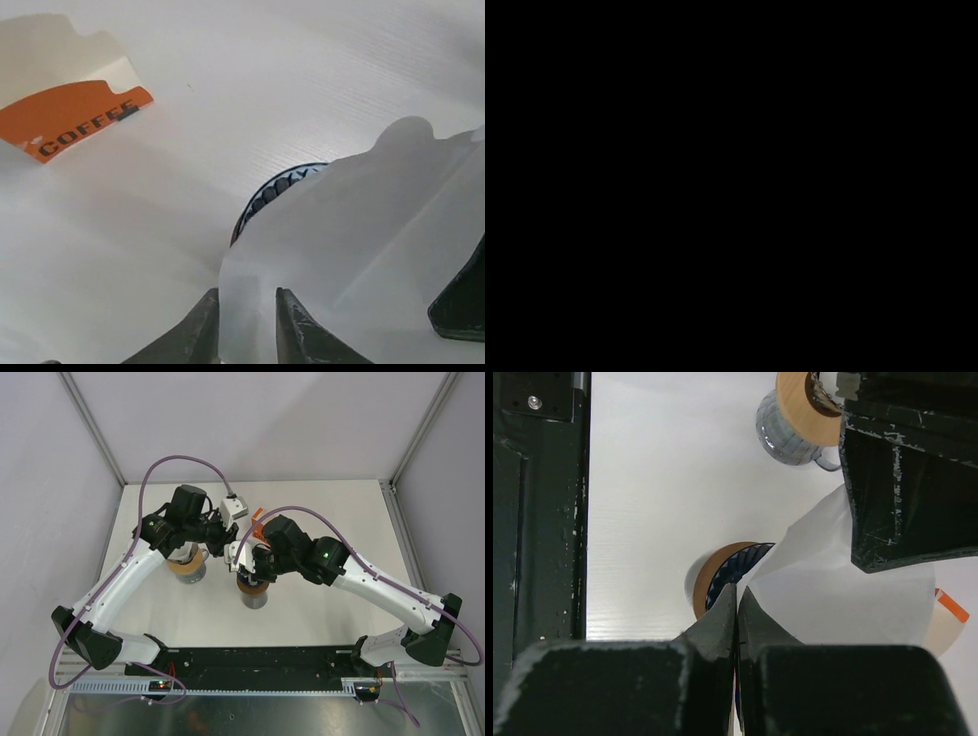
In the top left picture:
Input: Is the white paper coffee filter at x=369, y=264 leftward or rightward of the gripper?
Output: right
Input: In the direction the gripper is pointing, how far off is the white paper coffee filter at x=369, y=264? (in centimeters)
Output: approx. 3.4 centimeters
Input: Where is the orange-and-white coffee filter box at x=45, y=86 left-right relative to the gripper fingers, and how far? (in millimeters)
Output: left by 147 millimeters
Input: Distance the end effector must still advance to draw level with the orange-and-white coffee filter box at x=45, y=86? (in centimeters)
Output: approx. 19.9 centimeters
